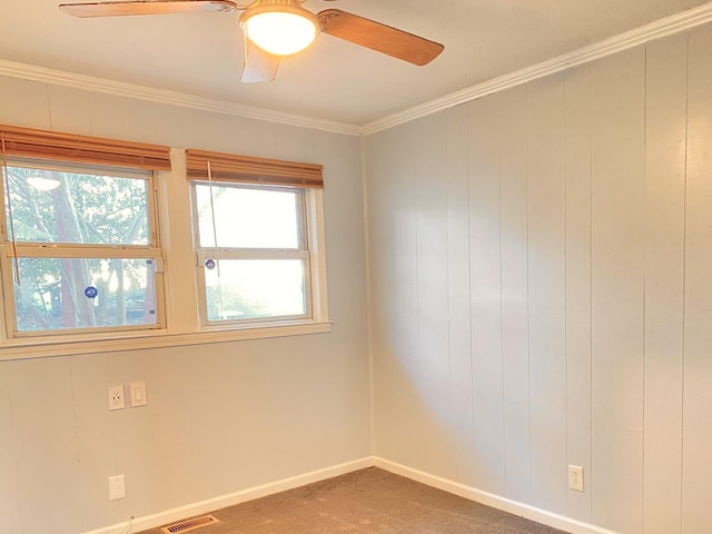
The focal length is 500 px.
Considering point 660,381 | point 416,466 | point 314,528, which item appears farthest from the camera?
point 416,466

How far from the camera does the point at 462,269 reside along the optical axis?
9.51 feet

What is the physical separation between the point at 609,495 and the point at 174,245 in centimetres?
249

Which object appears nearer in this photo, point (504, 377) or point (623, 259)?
point (623, 259)

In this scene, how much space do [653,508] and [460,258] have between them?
1.48 m

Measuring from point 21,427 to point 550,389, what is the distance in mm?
2525

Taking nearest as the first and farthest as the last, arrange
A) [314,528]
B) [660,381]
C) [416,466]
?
[660,381], [314,528], [416,466]

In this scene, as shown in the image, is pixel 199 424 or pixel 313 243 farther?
pixel 313 243

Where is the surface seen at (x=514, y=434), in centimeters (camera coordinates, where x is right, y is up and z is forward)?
(84, -89, 268)

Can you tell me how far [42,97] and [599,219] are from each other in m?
2.68

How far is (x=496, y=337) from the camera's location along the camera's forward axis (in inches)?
108

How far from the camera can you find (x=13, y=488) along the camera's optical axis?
2.30 metres

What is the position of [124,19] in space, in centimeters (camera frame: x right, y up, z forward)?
(-89, 95, 192)

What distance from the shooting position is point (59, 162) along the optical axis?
246cm

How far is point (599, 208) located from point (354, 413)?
79.8 inches

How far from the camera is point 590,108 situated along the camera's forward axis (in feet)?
7.66

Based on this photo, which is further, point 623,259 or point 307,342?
point 307,342

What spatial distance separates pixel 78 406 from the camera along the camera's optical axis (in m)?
2.47

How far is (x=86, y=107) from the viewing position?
2.51 m

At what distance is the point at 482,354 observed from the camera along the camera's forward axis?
2.81 metres

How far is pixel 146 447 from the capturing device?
2.64 metres

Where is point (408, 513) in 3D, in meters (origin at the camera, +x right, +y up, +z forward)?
(0.29, -1.34, 2.73)

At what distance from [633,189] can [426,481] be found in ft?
6.72
